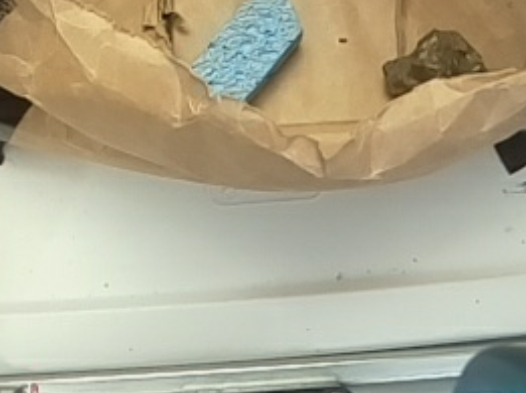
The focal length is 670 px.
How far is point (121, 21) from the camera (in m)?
0.298
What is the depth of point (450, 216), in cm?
29.1
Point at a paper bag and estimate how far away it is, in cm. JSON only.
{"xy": [67, 95], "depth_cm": 18.0}
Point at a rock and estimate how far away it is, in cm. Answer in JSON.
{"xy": [432, 61], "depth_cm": 27.6}
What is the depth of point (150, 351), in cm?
29.0
